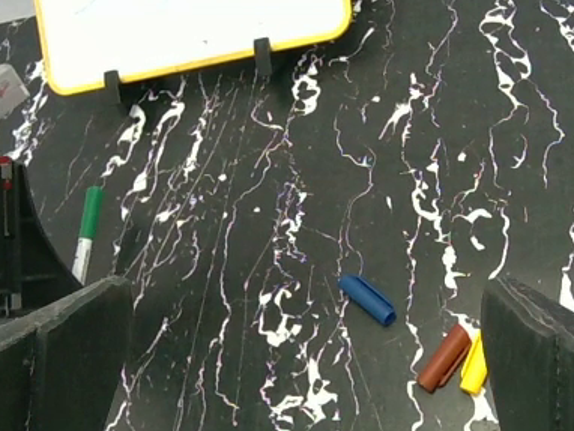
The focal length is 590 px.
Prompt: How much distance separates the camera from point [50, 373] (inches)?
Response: 4.2

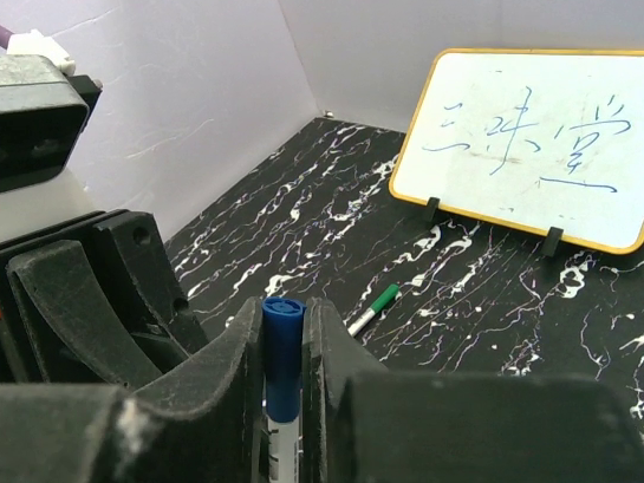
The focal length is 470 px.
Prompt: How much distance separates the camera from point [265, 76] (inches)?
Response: 33.2

